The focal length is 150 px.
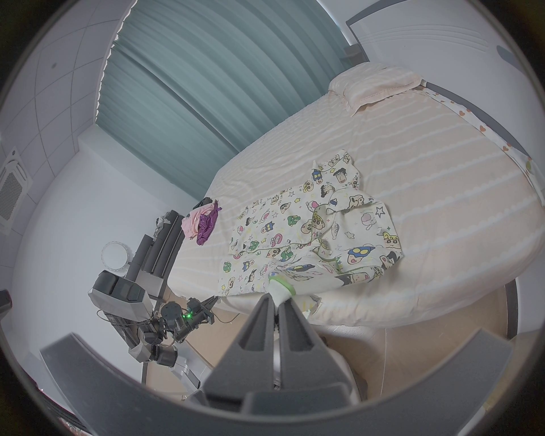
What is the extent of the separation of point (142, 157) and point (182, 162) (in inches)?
35.20

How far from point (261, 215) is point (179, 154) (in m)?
2.20

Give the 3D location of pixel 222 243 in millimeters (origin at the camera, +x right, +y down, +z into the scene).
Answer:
(-245, 124, 699)

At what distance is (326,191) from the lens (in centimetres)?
42.2

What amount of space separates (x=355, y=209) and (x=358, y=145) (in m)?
0.28

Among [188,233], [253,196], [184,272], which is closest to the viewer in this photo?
[253,196]

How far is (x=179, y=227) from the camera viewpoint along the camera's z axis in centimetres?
243.2

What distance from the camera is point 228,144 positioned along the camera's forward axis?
1.80 meters

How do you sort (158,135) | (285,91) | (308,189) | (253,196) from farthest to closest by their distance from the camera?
(158,135) → (285,91) → (253,196) → (308,189)

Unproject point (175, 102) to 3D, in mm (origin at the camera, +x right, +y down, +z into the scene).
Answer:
(-1198, -1433, 1307)

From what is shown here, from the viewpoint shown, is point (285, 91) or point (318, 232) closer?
point (318, 232)

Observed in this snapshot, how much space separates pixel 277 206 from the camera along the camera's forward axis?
55.9cm

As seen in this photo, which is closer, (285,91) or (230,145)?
(285,91)

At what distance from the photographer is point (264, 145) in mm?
1150

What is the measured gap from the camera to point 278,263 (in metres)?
0.40

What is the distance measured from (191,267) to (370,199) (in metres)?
0.94

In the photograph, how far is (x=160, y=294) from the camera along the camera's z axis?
202.7cm

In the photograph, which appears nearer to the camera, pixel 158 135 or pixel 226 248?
pixel 226 248

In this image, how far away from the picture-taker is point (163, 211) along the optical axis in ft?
7.90

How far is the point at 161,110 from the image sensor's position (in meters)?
1.38

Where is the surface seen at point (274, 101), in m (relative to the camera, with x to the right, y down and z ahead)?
(0.031, -1.246, 1.320)

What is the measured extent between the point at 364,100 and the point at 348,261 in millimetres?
737

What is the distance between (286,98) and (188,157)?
167.3 centimetres
